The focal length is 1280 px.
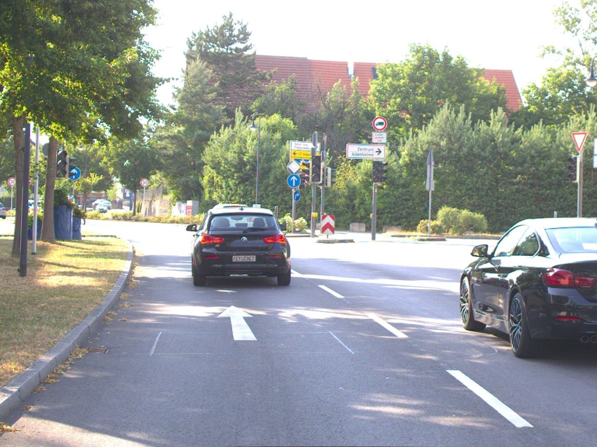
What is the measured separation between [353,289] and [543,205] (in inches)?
1916

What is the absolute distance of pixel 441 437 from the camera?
8.44 metres

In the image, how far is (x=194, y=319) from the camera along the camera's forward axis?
1680cm

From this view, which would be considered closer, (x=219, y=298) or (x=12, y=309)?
(x=12, y=309)

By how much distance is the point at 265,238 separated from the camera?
890 inches

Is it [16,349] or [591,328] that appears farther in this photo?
[16,349]

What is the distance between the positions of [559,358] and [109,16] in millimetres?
7441

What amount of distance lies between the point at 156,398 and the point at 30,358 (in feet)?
6.37

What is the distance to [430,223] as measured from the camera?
6133 cm

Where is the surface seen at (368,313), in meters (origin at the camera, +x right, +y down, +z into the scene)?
(0.98, 1.26, 17.98)

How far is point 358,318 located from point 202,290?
5.51 metres

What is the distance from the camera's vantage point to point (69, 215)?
4321cm

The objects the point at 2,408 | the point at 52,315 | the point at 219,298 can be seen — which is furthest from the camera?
the point at 219,298

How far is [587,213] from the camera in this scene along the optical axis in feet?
223

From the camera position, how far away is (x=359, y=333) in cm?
1511

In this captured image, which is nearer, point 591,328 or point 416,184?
point 591,328

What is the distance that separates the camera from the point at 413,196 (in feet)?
238

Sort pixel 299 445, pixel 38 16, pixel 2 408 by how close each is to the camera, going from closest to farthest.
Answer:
pixel 299 445
pixel 2 408
pixel 38 16

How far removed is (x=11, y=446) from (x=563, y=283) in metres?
5.58

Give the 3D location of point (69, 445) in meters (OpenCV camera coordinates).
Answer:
(-1.46, 1.40, 8.15)

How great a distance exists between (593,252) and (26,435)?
237 inches

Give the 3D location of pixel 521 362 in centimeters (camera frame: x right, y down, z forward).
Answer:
(219, 136, 1254)

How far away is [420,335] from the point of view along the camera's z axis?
14944 mm
